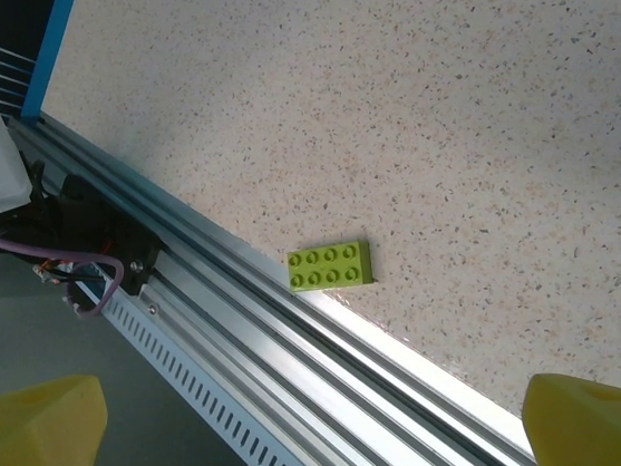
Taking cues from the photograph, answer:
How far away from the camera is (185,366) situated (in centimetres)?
42.8

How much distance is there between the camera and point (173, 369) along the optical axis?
436 mm

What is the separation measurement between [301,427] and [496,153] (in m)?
0.257

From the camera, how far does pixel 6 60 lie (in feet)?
2.073

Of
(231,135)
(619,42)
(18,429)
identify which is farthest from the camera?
(231,135)

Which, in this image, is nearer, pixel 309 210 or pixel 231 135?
pixel 309 210

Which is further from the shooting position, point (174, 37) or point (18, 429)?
point (174, 37)

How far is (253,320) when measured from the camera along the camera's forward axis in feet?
1.280

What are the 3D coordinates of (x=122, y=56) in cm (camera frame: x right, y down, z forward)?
(-22.9, -21.4, 52.3)

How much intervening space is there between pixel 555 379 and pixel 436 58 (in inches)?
11.19

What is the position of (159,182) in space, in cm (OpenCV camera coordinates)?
(-16.3, -5.5, 46.9)

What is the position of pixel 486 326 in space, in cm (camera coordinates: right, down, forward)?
(11.6, 6.1, 28.6)

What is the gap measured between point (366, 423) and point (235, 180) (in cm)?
23.9

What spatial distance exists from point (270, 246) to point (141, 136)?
0.226 metres

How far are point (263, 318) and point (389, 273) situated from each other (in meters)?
0.125

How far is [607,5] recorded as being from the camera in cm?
26.5

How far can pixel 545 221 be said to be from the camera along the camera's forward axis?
0.273 m

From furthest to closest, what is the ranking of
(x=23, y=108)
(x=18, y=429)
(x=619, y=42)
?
(x=23, y=108) > (x=619, y=42) > (x=18, y=429)

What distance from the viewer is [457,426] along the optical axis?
0.965 ft

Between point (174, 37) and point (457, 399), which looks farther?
point (174, 37)

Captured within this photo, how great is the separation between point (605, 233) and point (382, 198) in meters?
0.143

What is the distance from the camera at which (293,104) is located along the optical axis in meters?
0.382

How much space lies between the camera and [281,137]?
0.386 metres
